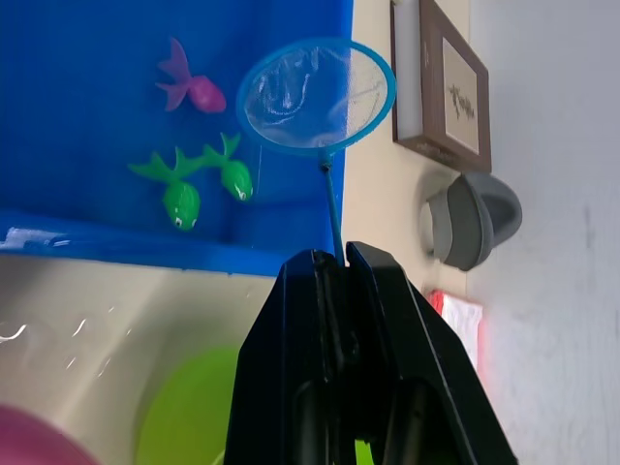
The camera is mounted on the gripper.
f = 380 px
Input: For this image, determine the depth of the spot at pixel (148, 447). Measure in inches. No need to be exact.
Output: 8
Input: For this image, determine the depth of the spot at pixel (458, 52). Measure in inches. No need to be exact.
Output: 20
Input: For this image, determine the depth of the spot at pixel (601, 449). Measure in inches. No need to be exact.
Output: 20
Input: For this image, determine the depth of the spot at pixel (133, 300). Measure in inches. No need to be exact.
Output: 8
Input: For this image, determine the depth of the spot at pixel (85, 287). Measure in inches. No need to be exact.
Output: 7
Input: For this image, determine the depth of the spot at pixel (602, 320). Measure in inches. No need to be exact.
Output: 21
